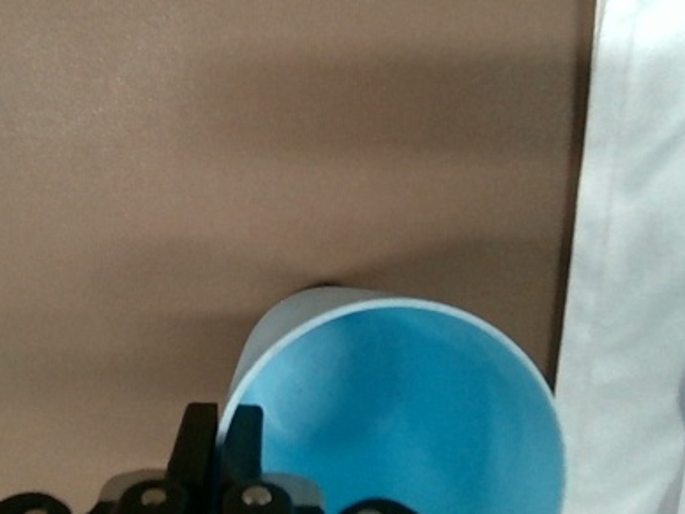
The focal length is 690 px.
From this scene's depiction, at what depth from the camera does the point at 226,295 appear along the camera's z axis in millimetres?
224

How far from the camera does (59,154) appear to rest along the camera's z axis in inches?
8.24

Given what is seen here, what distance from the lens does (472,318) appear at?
0.165 metres

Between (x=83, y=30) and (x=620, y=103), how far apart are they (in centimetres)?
16.7

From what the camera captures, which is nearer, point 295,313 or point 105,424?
point 295,313

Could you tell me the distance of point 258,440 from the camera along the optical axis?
0.147m

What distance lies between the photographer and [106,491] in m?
0.126

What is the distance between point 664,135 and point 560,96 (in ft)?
0.111

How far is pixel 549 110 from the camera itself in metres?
0.217

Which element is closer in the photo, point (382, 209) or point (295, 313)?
point (295, 313)

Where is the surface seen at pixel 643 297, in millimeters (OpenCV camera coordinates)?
(95, 12, 232)

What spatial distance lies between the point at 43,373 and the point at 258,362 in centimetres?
10.9

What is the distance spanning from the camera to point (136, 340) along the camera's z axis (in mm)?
225

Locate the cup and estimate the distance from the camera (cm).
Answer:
(399, 419), 22.9 cm

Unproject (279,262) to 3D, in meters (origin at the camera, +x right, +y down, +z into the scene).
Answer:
(-0.021, 0.002, 0.223)

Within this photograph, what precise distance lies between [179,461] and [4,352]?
122 mm

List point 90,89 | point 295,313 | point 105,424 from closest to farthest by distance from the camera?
1. point 295,313
2. point 90,89
3. point 105,424

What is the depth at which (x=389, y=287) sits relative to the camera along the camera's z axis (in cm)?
22.7
